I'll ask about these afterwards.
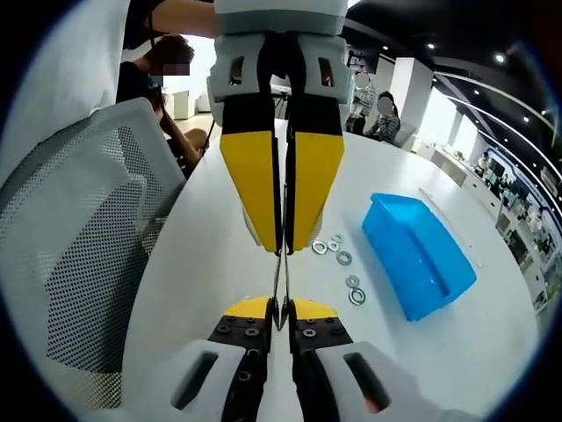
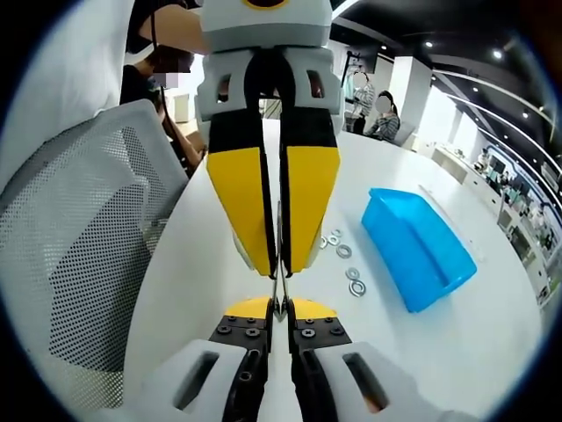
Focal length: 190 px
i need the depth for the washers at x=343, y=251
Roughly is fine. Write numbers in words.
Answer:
Twenty centimetres.
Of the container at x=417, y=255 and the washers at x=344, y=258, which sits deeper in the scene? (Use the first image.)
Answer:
The washers.
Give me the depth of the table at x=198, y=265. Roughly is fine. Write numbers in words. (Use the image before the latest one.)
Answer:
Sixteen centimetres.
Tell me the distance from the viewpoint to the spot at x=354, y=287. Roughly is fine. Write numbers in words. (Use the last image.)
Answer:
Seventeen centimetres.
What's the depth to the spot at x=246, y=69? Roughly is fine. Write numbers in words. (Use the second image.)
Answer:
Seven centimetres.
